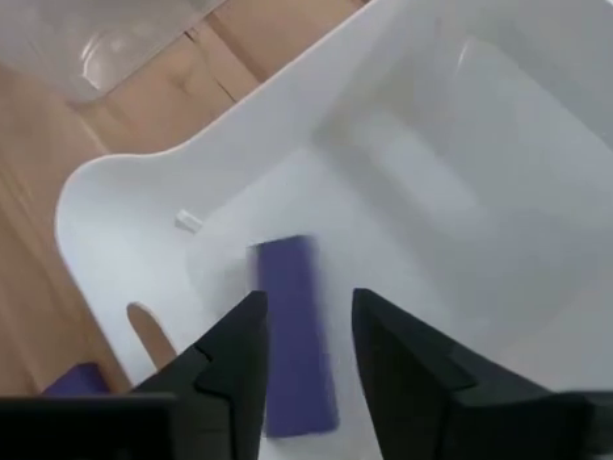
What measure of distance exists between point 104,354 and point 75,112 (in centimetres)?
13.1

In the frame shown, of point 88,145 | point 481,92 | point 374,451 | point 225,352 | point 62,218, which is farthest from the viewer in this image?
point 88,145

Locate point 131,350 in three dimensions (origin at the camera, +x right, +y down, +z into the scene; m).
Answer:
(-0.048, 0.033, 0.112)

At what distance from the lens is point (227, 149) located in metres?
0.166

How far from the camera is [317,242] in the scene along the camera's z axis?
0.192 meters

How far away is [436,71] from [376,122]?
37 mm

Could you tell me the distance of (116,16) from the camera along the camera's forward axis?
0.770 ft

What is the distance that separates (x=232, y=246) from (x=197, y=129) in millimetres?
65

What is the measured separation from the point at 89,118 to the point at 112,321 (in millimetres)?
152

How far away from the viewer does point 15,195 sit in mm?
217

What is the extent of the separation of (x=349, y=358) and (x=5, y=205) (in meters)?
0.196

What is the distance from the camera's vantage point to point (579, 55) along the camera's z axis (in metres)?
0.177

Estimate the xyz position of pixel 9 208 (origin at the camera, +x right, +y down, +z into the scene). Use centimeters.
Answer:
(-16.0, -1.2, 21.6)

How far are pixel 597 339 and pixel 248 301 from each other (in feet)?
0.491

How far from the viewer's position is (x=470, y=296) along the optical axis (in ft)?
0.589

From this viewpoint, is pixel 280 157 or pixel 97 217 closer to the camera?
pixel 97 217

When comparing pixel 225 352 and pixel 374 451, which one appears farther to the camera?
pixel 374 451

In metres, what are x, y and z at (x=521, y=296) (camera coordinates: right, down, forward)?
(0.087, 0.027, 0.177)

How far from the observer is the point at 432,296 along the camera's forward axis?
0.594 feet

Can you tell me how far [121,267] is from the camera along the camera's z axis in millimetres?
136

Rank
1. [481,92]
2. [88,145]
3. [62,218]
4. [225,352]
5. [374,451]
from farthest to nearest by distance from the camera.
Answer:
[88,145]
[481,92]
[374,451]
[62,218]
[225,352]

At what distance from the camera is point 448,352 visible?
0.236 ft

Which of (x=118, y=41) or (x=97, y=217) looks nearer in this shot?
(x=97, y=217)
